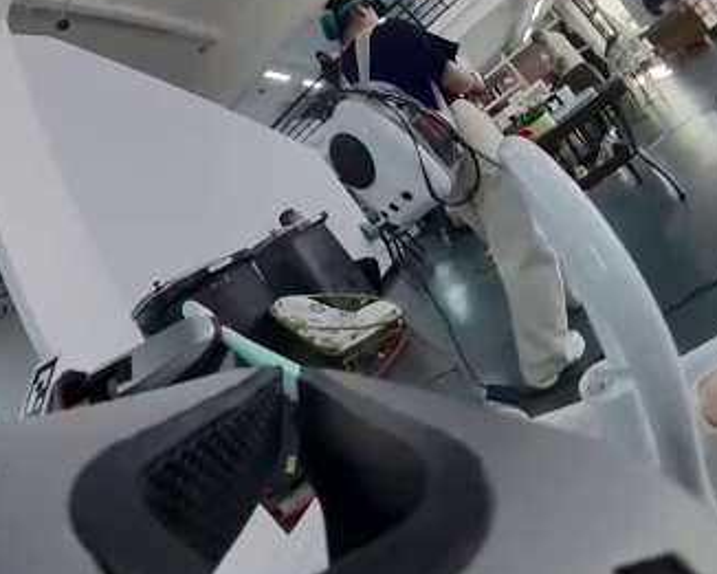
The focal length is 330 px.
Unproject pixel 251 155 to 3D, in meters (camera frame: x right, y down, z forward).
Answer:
(-1.025, -1.270, 2.908)

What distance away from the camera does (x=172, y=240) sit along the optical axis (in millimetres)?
1901

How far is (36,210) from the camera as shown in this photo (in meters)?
0.635

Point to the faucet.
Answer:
[608,267]

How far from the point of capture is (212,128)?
2678 millimetres

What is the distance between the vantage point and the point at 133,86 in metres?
2.159

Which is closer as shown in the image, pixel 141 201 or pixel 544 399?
pixel 544 399

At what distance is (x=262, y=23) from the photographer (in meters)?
5.076

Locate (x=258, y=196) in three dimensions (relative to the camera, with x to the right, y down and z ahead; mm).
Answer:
(-863, -770, 2692)

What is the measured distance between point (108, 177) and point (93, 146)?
31.2 cm

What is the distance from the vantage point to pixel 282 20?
5113mm

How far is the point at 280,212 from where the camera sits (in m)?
2.811

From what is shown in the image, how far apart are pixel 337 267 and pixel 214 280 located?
2.659ft

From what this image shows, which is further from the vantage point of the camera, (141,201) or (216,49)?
(216,49)

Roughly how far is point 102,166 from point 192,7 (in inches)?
193.44

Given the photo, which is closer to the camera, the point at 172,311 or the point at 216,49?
the point at 172,311

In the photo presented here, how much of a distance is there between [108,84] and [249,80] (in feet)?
16.463

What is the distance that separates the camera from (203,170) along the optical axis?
2.360m
